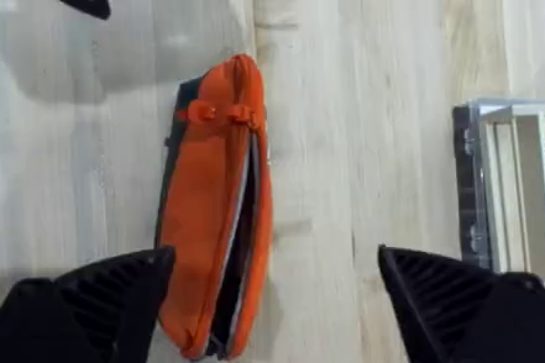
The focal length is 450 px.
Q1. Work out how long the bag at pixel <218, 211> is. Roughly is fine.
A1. About 22 cm

